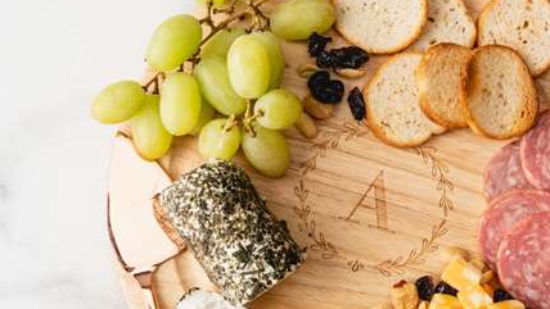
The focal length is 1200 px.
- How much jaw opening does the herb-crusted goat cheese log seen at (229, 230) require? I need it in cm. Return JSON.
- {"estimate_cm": 4.5}
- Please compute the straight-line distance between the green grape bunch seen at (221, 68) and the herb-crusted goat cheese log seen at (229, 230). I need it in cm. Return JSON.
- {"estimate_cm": 8.7}
